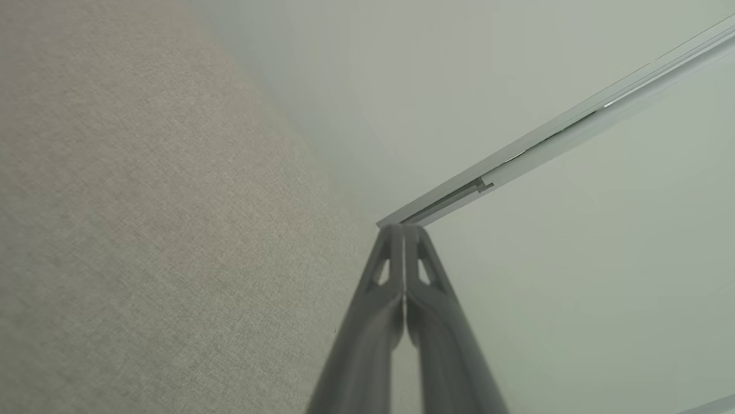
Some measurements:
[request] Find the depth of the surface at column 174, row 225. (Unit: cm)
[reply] 22.7 centimetres
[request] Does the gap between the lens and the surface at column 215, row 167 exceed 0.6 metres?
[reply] Nope
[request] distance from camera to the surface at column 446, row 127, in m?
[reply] 0.715 metres
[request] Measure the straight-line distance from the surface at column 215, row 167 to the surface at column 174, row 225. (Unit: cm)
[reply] 6.6 centimetres
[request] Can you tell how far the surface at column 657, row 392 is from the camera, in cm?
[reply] 95.2 centimetres
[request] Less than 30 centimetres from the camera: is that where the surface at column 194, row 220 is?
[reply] Yep
